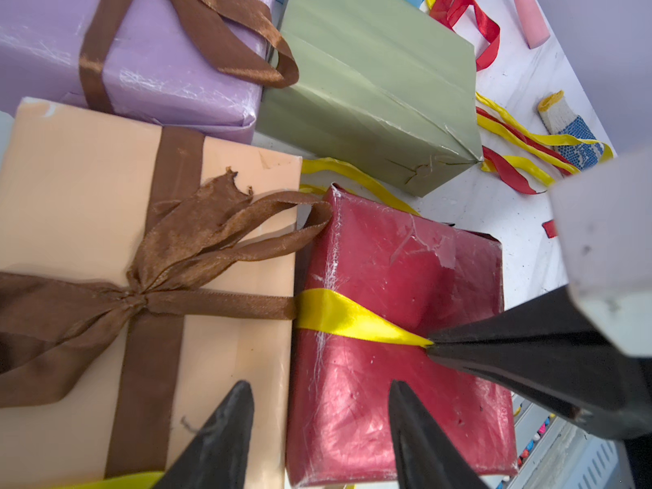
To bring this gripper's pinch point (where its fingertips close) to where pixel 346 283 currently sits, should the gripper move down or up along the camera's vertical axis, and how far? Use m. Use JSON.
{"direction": "up", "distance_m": 0.031}

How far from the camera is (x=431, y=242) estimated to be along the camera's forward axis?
0.557ft

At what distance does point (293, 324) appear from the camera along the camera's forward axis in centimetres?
14.8

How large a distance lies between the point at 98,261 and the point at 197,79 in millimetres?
91

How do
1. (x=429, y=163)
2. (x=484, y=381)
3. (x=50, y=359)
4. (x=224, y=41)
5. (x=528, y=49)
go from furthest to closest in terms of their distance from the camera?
(x=528, y=49), (x=429, y=163), (x=484, y=381), (x=224, y=41), (x=50, y=359)

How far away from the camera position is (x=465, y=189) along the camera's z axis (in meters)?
0.30

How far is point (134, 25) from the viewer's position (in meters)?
0.13

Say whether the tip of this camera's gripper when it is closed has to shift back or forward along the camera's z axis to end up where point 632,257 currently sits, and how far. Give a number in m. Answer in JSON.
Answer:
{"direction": "back", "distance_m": 0.046}

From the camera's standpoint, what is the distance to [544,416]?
0.28m

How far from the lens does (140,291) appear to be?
114 millimetres

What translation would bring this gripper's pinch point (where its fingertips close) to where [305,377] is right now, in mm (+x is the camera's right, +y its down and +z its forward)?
(-10, 10, 36)

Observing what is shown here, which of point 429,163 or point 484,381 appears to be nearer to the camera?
point 484,381

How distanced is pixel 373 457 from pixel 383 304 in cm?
6.6

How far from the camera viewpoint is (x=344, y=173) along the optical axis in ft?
0.81

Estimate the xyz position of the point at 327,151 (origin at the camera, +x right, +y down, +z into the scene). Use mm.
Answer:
(1, -74, 231)

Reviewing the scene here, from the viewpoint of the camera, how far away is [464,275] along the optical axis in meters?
0.17

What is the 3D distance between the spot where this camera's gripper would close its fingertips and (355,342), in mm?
45

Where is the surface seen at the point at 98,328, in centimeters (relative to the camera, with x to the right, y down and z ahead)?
(-8.8, 3.0, 10.7)

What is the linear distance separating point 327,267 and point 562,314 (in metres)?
0.10

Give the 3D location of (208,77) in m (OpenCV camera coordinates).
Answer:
(-0.059, -0.078, 0.137)

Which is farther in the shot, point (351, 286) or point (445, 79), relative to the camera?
point (445, 79)

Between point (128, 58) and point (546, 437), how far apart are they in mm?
433

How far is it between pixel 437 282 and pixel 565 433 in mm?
269

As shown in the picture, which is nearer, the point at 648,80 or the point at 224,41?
the point at 224,41

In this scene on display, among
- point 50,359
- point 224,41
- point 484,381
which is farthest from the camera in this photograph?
point 484,381

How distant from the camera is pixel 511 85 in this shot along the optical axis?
384mm

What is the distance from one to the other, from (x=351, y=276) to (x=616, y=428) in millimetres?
114
